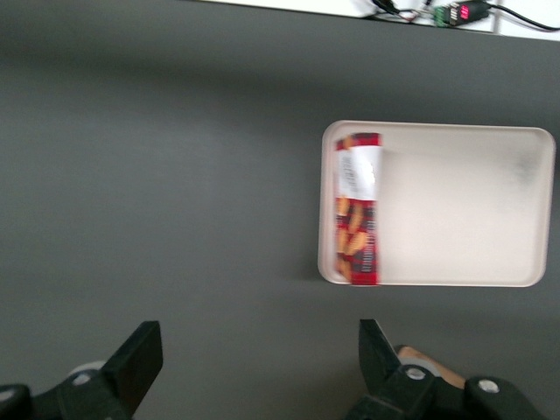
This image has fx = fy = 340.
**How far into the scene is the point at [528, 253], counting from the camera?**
Its depth is about 574 mm.

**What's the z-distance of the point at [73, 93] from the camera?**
Its depth is about 542 mm.

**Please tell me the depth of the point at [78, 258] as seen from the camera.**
Looks like 561 mm.

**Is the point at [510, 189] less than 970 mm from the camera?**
Yes

